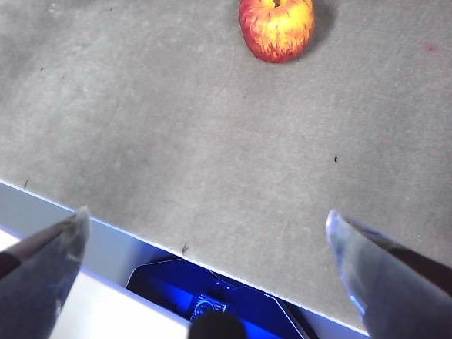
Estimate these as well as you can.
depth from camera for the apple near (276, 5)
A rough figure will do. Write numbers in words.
Thirty-one centimetres
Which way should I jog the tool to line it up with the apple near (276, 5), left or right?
Right
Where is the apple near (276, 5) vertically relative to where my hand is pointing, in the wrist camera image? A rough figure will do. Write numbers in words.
Eight centimetres up
